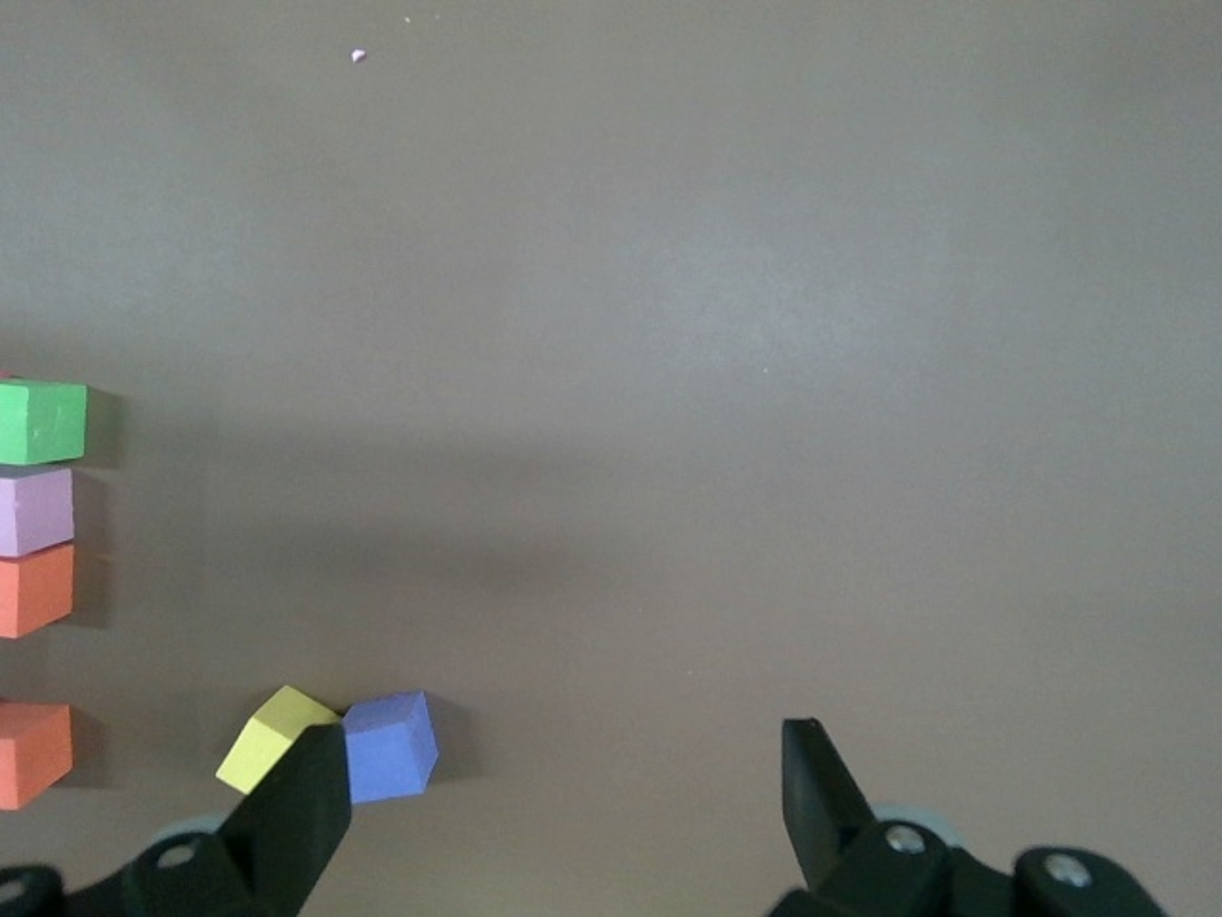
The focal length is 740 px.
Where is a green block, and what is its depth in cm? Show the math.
Pixel: (41, 411)
Edges: (43, 383), (43, 463)
Size in the image = 463 − 383 = 80 px
Real size ≈ 6.2 cm
Distance = focal length × real size ÷ size in the image = 740 × 6.2 ÷ 80 = 57.4 cm
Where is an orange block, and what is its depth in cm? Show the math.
Pixel: (35, 581)
Edges: (37, 553), (37, 627)
Size in the image = 627 − 553 = 74 px
Real size ≈ 6.0 cm
Distance = focal length × real size ÷ size in the image = 740 × 6.0 ÷ 74 = 60.0 cm
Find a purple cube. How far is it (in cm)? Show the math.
Pixel: (388, 730)
Edges: (384, 698), (398, 796)
Size in the image = √((398 − 384)² + (796 − 698)²) = 99 px
Real size ≈ 8.0 cm
Distance = focal length × real size ÷ size in the image = 740 × 8.0 ÷ 99 = 59.8 cm
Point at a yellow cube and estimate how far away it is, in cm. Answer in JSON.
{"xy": [270, 734], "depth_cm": 56.4}
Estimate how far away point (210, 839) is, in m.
0.10
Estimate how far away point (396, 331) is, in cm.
58.4
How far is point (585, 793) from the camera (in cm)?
63.6
